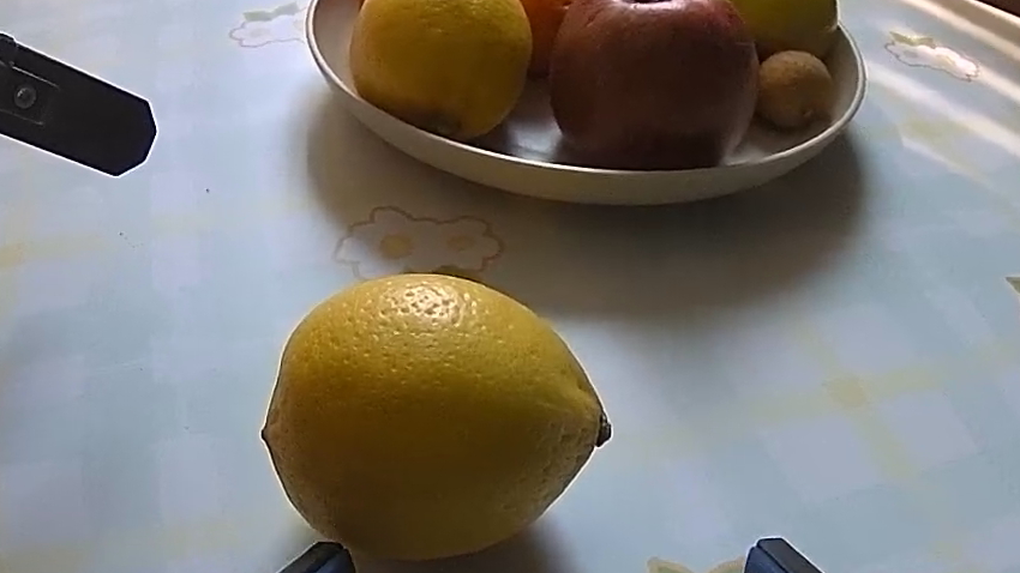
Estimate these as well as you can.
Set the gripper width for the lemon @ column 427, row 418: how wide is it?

Something like 0.059 meters.

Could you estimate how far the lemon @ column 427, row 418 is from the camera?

Somewhere near 0.152 meters.

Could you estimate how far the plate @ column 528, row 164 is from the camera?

The plate @ column 528, row 164 sits about 0.237 meters away.

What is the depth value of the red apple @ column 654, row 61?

Approximately 0.237 meters.

